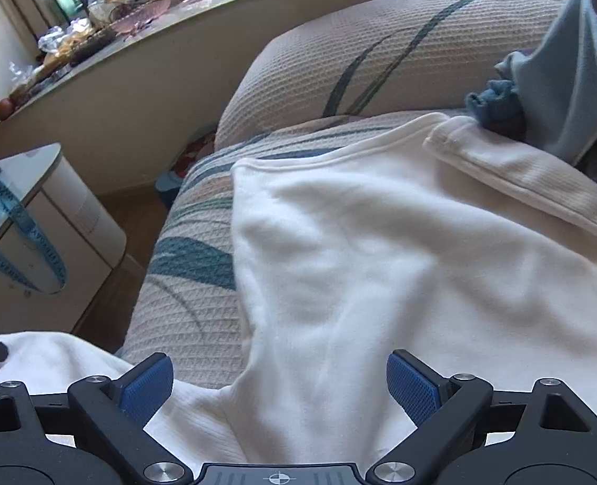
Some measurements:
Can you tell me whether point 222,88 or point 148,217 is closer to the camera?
Point 222,88.
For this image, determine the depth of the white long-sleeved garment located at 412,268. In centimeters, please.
25.1 centimetres.
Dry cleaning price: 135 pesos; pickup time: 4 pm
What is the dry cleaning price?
The dry cleaning price is 135 pesos.
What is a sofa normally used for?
Sitting or lounging
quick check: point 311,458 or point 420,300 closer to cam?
Point 311,458.
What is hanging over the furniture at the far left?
It is a blue measuring tape.
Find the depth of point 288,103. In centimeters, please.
48.1 centimetres.
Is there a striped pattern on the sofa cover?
Yes, the sofa cover has bands of blue and green on it.
